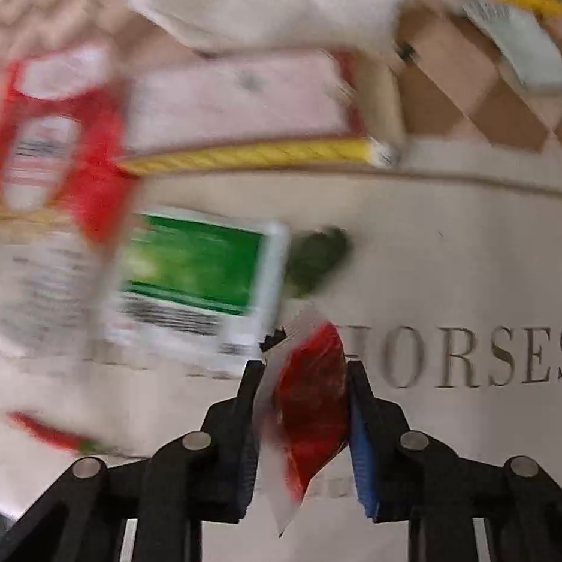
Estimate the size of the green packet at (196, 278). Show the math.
True size: about 7.4 cm
Edge pixels: (180, 361), (210, 215)
Size in the image = sqrt((210 - 180)^2 + (361 - 215)^2) = 149 px
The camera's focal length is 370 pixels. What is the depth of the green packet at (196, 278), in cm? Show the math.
Distance = focal length * true size / size in the image = 370 * 7.4 / 149 = 18.4 cm
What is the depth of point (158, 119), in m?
0.18
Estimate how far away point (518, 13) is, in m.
0.19
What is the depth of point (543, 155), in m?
0.18
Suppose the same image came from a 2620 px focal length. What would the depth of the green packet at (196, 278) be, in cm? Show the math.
Distance = focal length * true size / size in the image = 2620 * 7.4 / 149 = 130.1 cm
